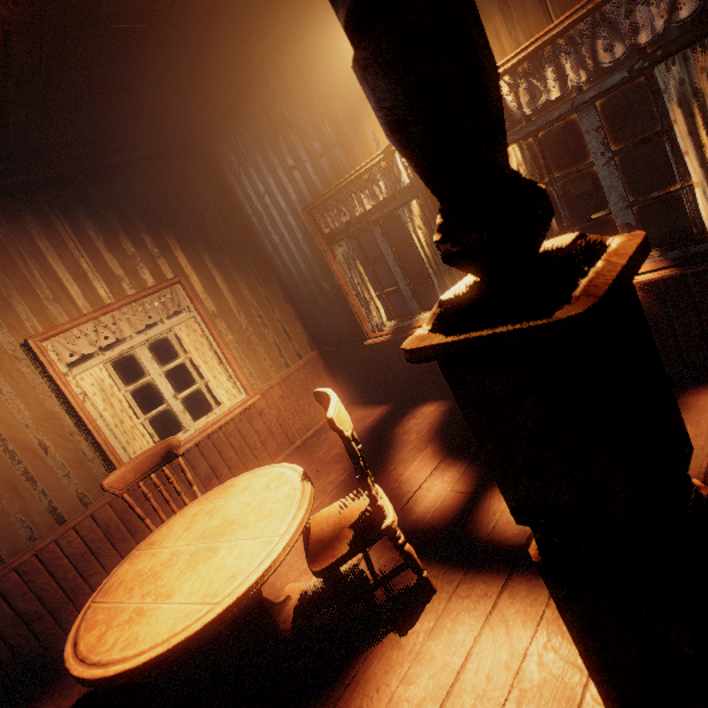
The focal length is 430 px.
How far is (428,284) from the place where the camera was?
14.5 meters

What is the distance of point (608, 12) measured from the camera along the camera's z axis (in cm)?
220

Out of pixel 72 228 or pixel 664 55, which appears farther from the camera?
pixel 72 228

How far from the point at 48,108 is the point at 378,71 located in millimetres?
4060

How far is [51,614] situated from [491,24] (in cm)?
564

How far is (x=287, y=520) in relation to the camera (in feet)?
7.24

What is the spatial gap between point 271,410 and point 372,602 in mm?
3020

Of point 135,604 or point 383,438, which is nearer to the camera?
point 135,604

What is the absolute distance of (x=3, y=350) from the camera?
12.5 ft

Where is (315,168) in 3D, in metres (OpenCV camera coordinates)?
(-0.39, -1.87, 4.22)

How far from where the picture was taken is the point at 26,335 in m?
3.91

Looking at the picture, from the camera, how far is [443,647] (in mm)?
2086

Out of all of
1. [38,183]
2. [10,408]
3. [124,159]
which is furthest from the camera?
[124,159]

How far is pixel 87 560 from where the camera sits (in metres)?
3.97

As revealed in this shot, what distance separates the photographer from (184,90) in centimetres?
414

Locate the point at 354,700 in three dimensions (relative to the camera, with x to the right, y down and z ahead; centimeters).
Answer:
(0, 163, 207)

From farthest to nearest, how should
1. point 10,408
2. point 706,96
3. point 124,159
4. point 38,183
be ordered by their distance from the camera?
point 124,159
point 38,183
point 10,408
point 706,96

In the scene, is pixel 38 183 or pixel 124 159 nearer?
pixel 38 183

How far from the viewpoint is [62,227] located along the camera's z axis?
4.17 m

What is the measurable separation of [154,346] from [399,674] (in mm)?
24415

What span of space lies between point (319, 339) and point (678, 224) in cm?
893

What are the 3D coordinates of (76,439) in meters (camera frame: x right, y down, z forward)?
(-2.57, 0.78, 4.06)

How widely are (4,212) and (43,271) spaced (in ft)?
1.94
